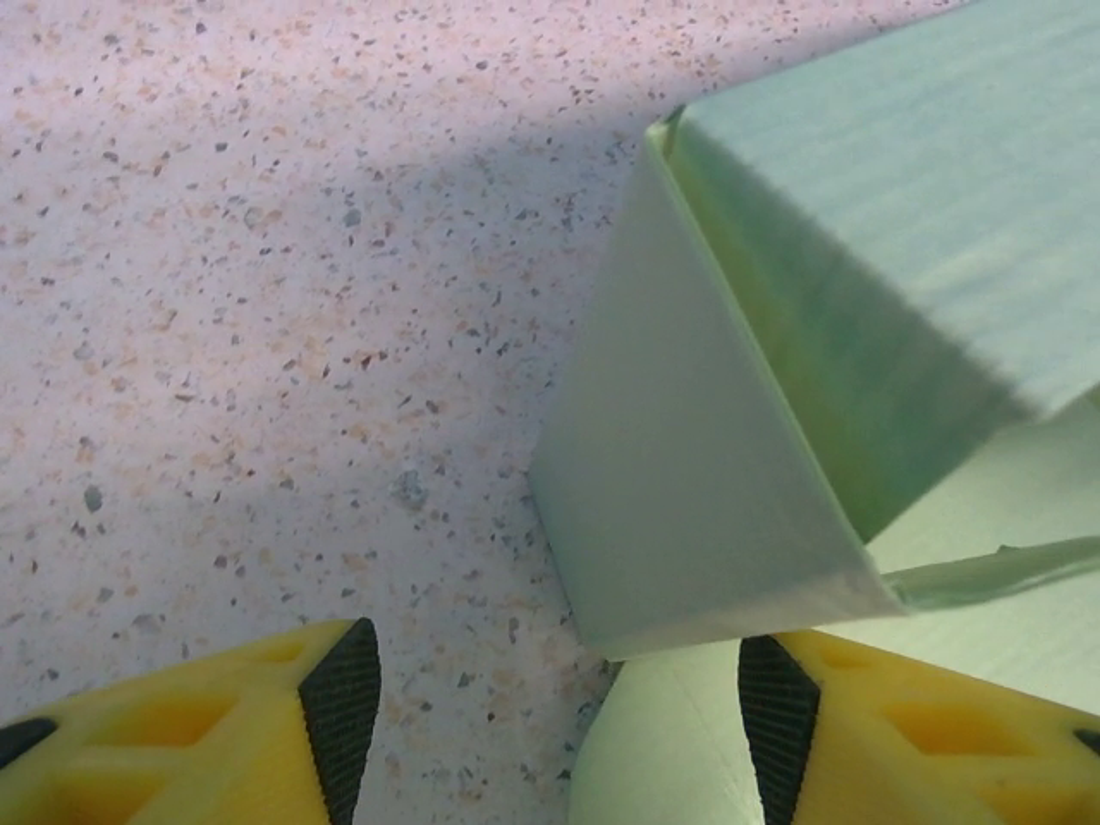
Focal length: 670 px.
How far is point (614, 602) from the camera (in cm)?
11.5
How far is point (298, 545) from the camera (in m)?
0.14
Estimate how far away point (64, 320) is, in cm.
14.8
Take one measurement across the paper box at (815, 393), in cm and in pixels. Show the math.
Physical size ~ 5.4 cm
Endpoints: (815, 61), (815, 624)
Size in pixels = 624 - 61 = 563 px
